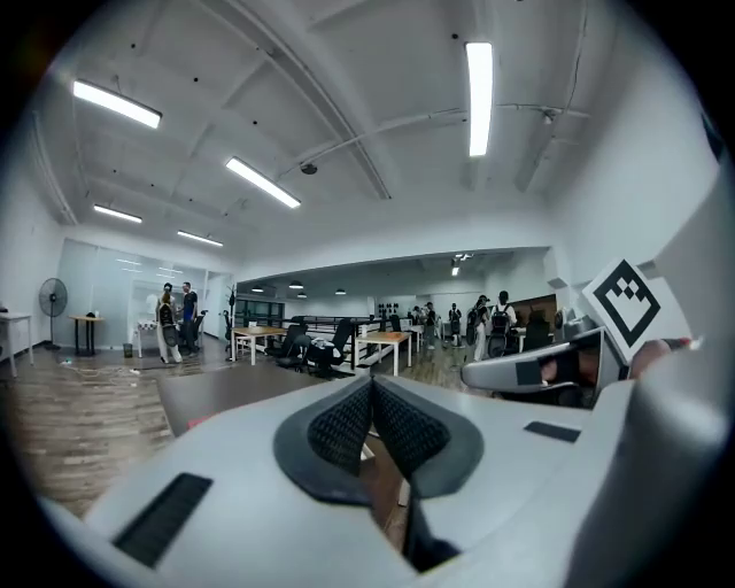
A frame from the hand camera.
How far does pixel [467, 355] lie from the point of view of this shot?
Seen from the camera, pixel [467, 355] lies at a depth of 3917 millimeters.
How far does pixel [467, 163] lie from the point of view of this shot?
Seen from the camera, pixel [467, 163] lies at a depth of 2090 millimeters.
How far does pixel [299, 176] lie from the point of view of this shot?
Seen from the camera, pixel [299, 176] lies at a depth of 2575 millimeters.
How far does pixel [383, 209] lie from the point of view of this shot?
Seen from the camera, pixel [383, 209] lies at a depth of 3007 millimeters.
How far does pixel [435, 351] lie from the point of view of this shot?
Seen from the camera, pixel [435, 351] lies at a depth of 4596 millimeters.
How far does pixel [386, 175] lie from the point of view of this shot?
Seen from the camera, pixel [386, 175] lies at a depth of 2537 millimeters.
